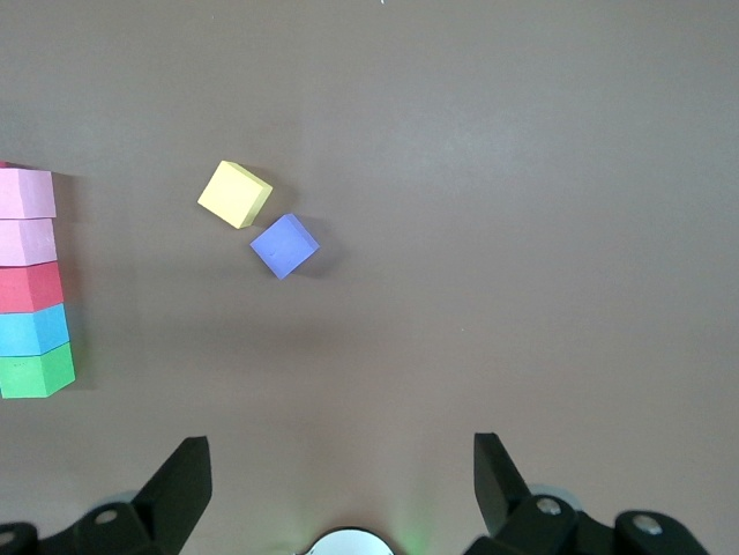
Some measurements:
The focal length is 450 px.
Need depth of the spot at (553, 232) from the camera.
Approximately 24.5 inches.
Tell me the distance from the viewpoint to the yellow block located at (234, 192).
Approximately 21.8 inches.
Which is nearer to us in this shot, the loose purple block located at (283, 246) or the spot at (695, 525)?
The loose purple block located at (283, 246).
